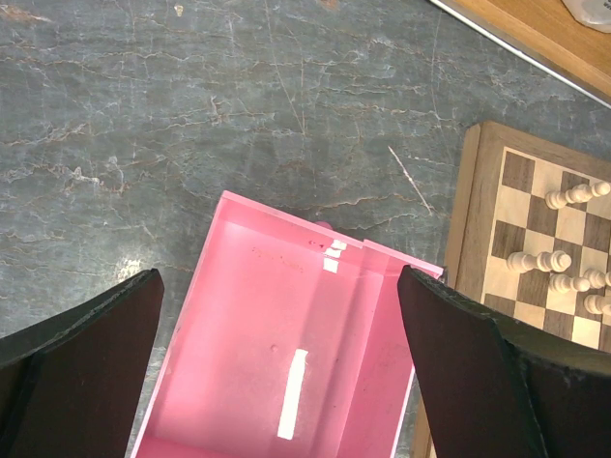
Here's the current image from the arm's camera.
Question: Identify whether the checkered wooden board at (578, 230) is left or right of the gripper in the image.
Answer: Right.

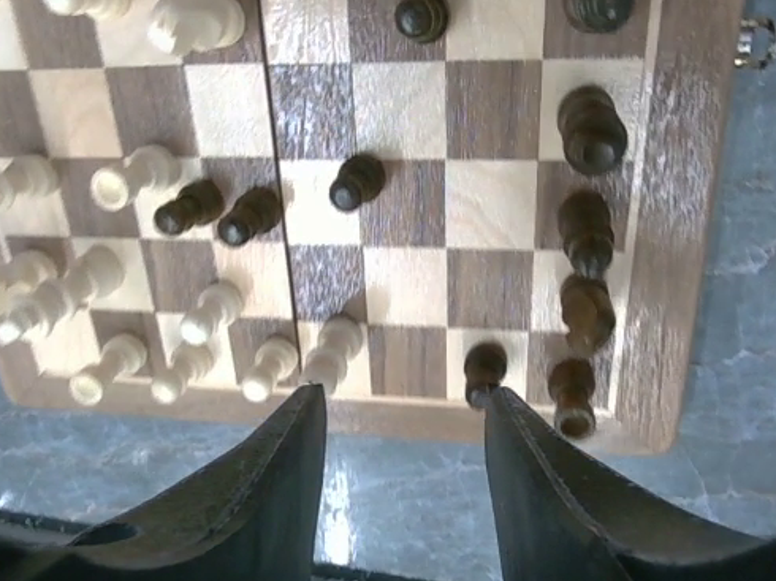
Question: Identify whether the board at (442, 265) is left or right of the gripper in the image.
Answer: Right.

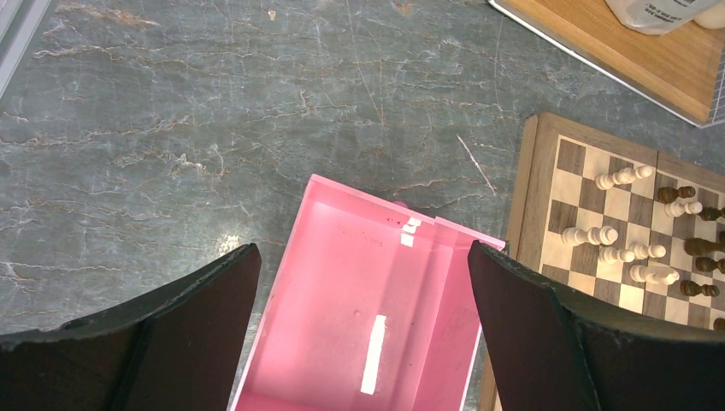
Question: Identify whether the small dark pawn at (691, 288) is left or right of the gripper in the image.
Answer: Right.

